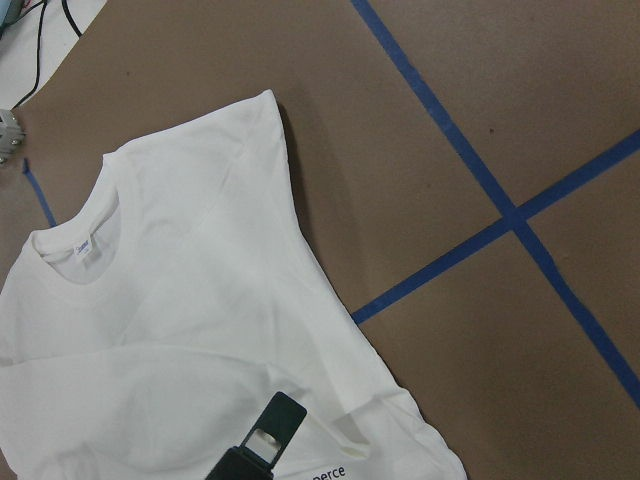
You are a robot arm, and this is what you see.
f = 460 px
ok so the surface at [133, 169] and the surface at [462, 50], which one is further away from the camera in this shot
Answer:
As for the surface at [133, 169] and the surface at [462, 50], the farther away is the surface at [133, 169].
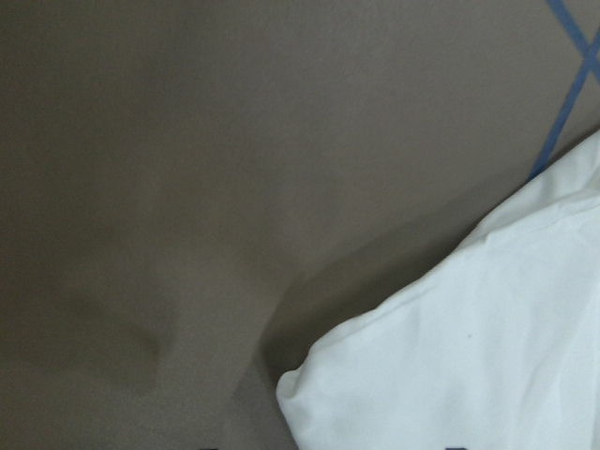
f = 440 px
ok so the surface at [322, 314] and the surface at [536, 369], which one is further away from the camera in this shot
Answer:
As for the surface at [322, 314] and the surface at [536, 369], the farther away is the surface at [536, 369].
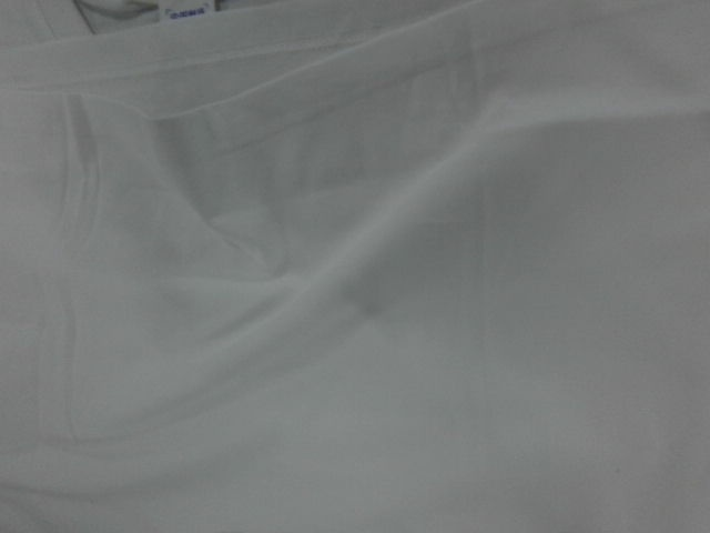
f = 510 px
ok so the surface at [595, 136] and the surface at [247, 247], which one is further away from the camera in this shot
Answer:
As for the surface at [595, 136] and the surface at [247, 247], the farther away is the surface at [247, 247].
